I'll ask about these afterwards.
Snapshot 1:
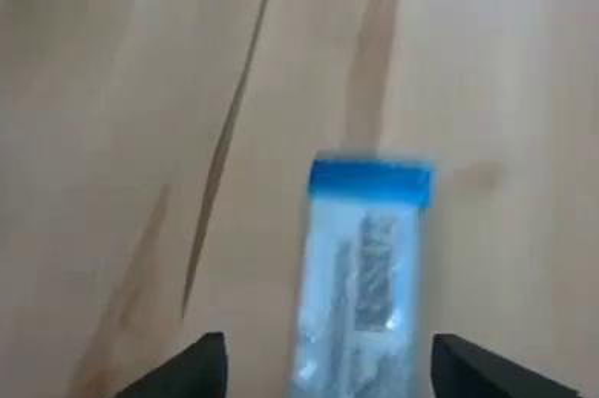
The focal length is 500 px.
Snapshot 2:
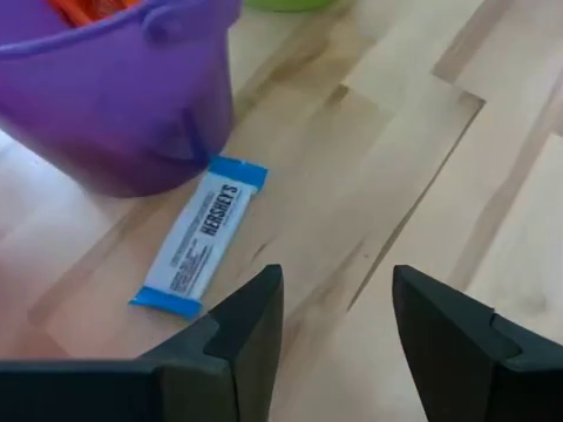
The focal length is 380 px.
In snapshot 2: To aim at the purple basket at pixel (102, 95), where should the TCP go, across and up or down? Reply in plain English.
The end effector points straight at the purple basket at pixel (102, 95) after shifting 3.3 inches left and 1.9 inches up.

